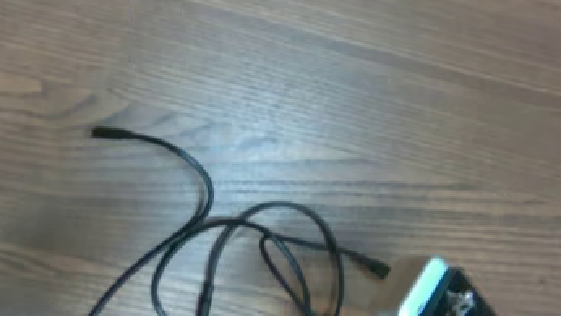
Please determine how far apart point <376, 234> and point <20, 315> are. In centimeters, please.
28.8 cm
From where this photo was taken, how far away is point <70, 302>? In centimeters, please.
38.1 cm
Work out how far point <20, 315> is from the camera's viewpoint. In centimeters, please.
37.0 cm
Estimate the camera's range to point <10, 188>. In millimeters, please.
371 mm
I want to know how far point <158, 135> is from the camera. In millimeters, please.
403 mm
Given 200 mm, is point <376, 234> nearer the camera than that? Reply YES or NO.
NO
